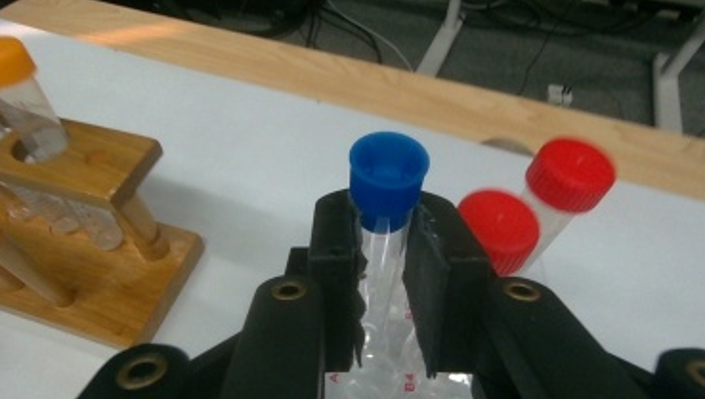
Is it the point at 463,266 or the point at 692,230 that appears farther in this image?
the point at 692,230

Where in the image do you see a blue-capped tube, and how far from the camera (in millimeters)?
[386, 205], 86 millimeters

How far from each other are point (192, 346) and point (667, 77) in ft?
5.509

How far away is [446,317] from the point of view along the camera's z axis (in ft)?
0.250

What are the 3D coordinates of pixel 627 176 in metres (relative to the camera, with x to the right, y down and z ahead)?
(0.207, -0.017, 0.318)

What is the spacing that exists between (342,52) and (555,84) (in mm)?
735

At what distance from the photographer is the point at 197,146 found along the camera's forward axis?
0.294 meters

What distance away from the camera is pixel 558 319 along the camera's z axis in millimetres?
63

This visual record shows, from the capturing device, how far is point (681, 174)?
1.051ft

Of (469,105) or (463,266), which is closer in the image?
(463,266)

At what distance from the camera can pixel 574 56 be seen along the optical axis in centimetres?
152.9

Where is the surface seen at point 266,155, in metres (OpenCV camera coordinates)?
(-0.061, -0.031, 0.290)

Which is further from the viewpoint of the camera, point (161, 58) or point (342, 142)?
point (161, 58)

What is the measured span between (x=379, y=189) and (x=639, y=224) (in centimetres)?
25.3

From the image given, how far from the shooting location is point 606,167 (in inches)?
4.52

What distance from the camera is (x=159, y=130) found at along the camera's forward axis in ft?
0.994

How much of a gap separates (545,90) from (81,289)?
1479 millimetres

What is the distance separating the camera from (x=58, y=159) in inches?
6.51
